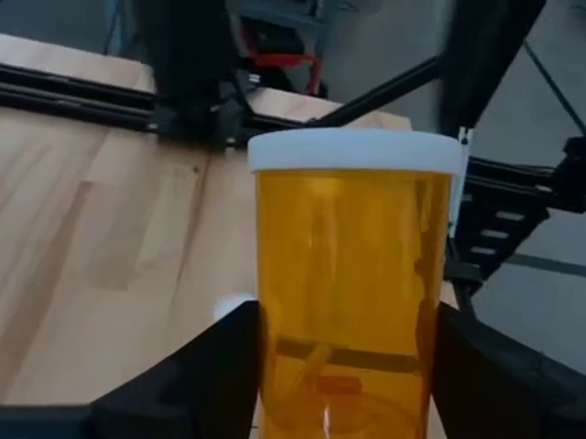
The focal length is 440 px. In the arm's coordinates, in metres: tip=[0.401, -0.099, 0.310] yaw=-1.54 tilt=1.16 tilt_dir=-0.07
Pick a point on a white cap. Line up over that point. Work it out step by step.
White cap: pixel (321, 147)
Going straight down, the gripper lands at: (348, 326)
Gap right in the picture ≈ -0.018 m
Gap up in the picture ≈ 0.006 m
Picture right, in the arm's axes = (cos(yaw), sin(yaw)) = (cos(-1.54), sin(-1.54)) = (0.031, -1.000)
Picture up, in the arm's axes = (-sin(yaw), cos(yaw)) = (1.000, 0.031)
Move = gap right · picture right + gap up · picture up = -0.018 · (0.031, -1.000) + 0.006 · (1.000, 0.031) = (0.005, 0.018) m
Goal = tip + move = (0.401, -0.099) + (0.005, 0.018) = (0.406, -0.081) m
Distance to move = √(0.005² + 0.018²) = 0.019 m
Lined up already (within 0.02 m)? 0.019 < 0.02, so yes
